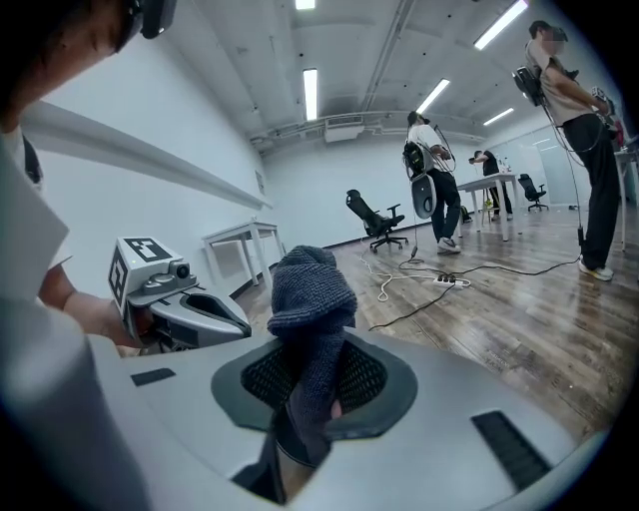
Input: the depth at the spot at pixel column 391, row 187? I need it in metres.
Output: 3.55 metres.
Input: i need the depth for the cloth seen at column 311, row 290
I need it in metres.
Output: 0.08 metres.
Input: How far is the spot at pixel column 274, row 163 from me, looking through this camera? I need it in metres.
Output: 3.52 metres.
